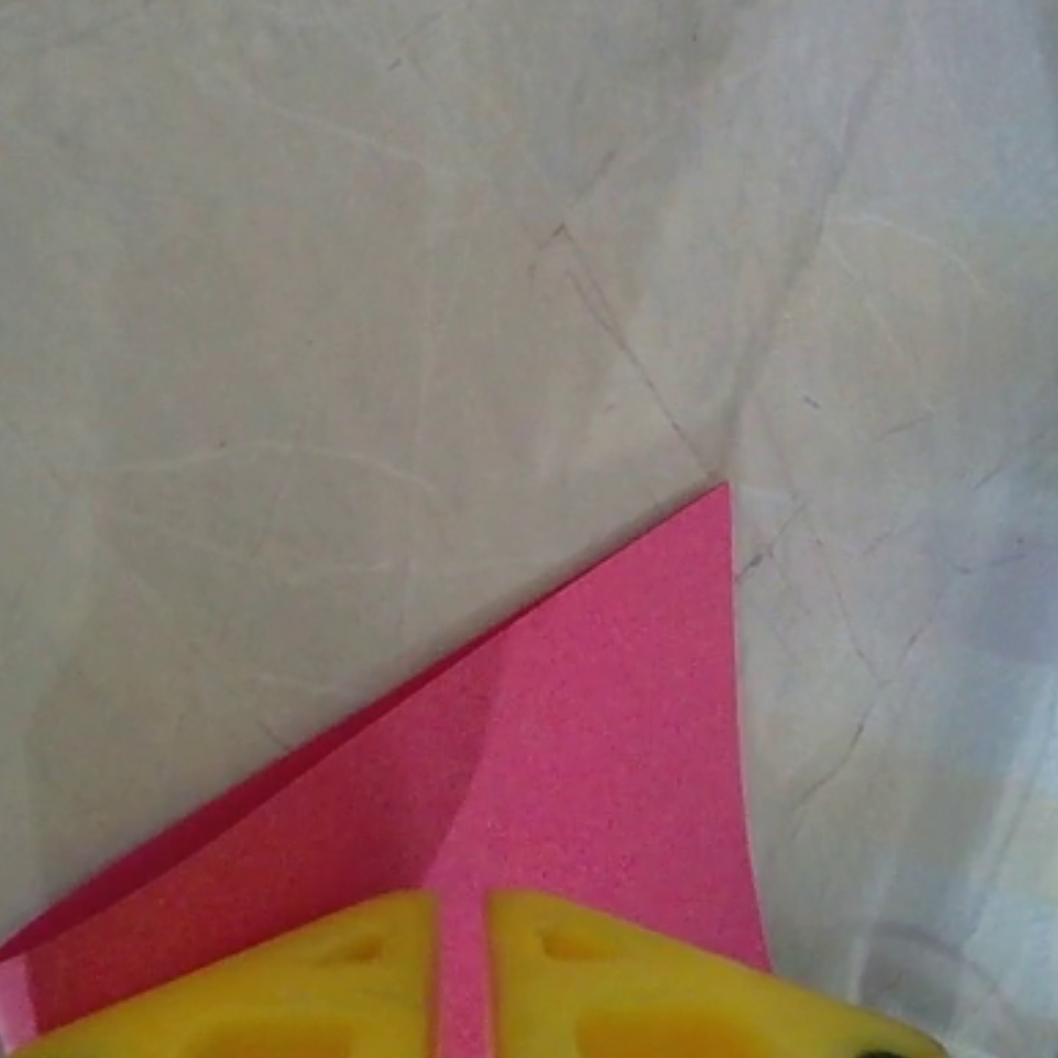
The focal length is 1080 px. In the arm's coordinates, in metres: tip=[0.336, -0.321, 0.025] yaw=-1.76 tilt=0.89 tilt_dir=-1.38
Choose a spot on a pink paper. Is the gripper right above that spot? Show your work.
Pink paper: pixel (560, 757)
Where the gripper would land: (404, 923)
Offset right in the picture ≈ 0.022 m
Offset up in the picture ≈ 0.010 m
Picture right, in the arm's axes = (cos(yaw), sin(yaw)) = (cos(-1.76), sin(-1.76)) = (-0.188, -0.982)
Picture up, in the arm's axes = (-sin(yaw), cos(yaw)) = (0.982, -0.188)
Move = offset right · picture right + offset up · picture up = 0.022 · (-0.188, -0.982) + 0.010 · (0.982, -0.188) = (0.006, -0.023) m
New position = tip + move = (0.336, -0.321) + (0.006, -0.023) = (0.342, -0.344) m
Length of the move = √(0.006² + (-0.023)²) = 0.024 m
Lined up (within 0.02 m)? 0.024 ≥ 0.02, so no
